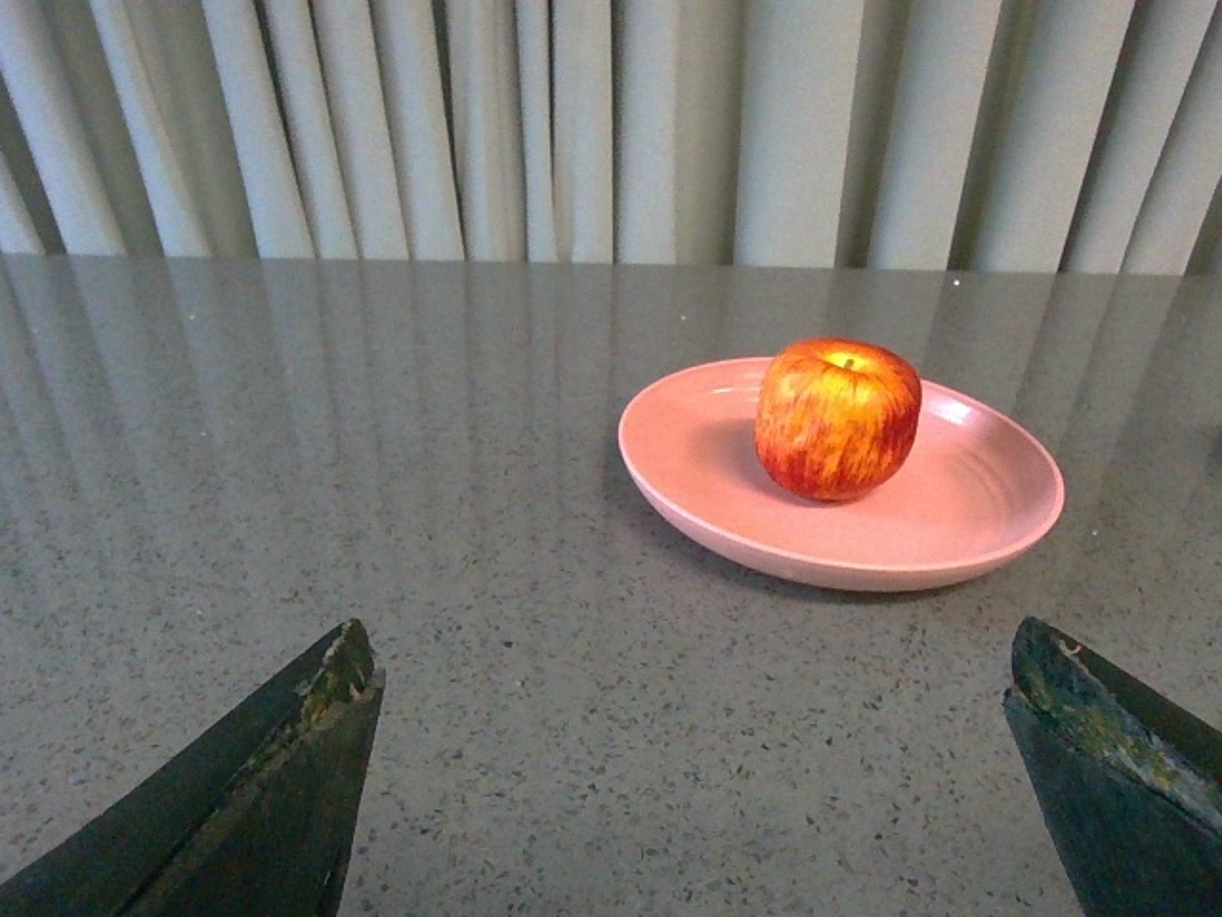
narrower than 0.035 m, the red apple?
no
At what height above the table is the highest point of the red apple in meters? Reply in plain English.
The top of the red apple is 0.068 m above the table.
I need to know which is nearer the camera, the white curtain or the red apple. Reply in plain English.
The white curtain and the red apple differ in depth, and the closer of them is the red apple.
